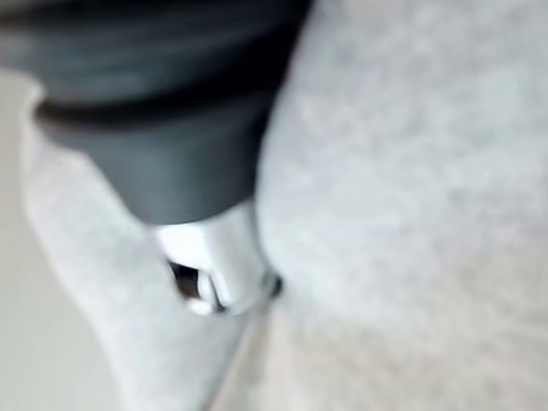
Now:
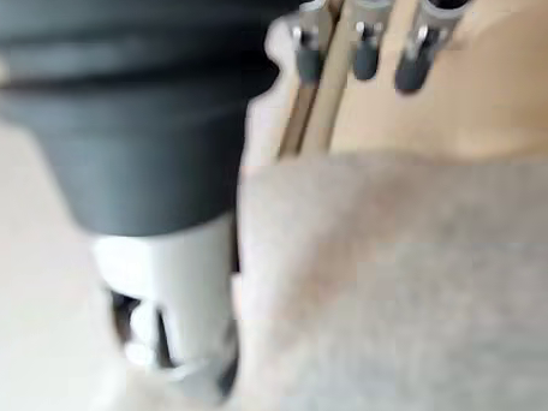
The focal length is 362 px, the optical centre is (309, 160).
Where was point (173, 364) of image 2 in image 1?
moved
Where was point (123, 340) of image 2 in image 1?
on the gripper
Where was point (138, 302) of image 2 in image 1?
on the gripper
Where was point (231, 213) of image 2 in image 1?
on the gripper
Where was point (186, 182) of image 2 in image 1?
on the gripper
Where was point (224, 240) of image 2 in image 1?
on the gripper
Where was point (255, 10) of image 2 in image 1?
on the gripper
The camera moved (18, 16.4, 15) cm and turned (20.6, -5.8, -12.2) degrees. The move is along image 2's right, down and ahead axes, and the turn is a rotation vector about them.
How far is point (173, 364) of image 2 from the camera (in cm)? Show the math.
Same point in image 1: it moved, so can't triangulate
Depth by eye ≈ 9.1 cm
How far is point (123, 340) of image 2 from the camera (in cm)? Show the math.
Same point in image 1: it moves with the camera, so can't triangulate
Depth by eye ≈ 10.0 cm
